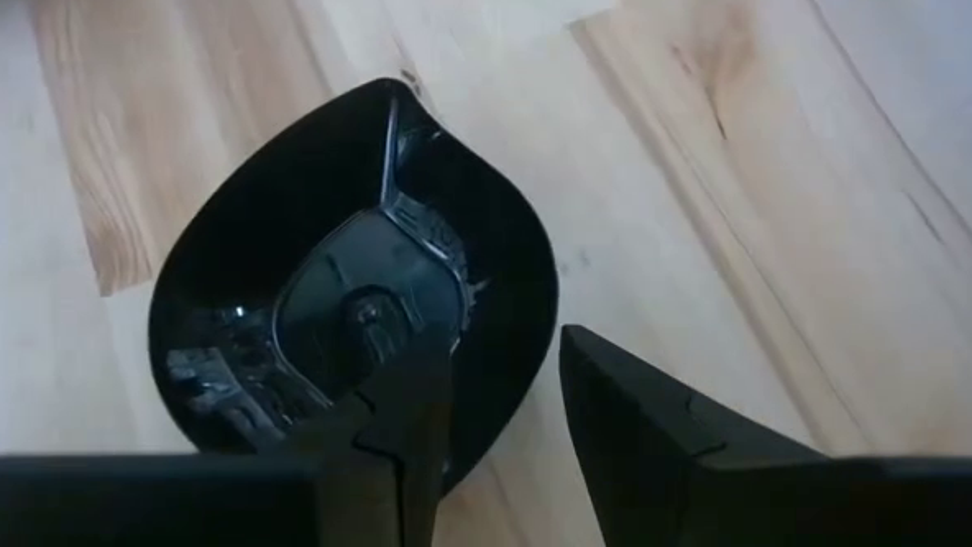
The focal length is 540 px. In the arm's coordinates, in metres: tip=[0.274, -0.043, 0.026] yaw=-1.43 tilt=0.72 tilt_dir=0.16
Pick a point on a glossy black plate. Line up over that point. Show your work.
Glossy black plate: pixel (358, 326)
Going straight down, the gripper lands at: (499, 364)
Gap right in the picture ≈ -0.035 m
Gap up in the picture ≈ 0.009 m
Picture right, in the arm's axes = (cos(yaw), sin(yaw)) = (cos(-1.43), sin(-1.43)) = (0.140, -0.990)
Picture up, in the arm's axes = (-sin(yaw), cos(yaw)) = (0.990, 0.140)
Move = gap right × picture right + gap up × picture up = -0.035 × (0.140, -0.990) + 0.009 × (0.990, 0.140) = (0.004, 0.036) m
Target = tip + move = (0.274, -0.043) + (0.004, 0.036) = (0.278, -0.007) m
Length of the move = √(0.004² + 0.036²) = 0.036 m
Lined up before moving (within 0.02 m)? 0.036 ≥ 0.02, so no
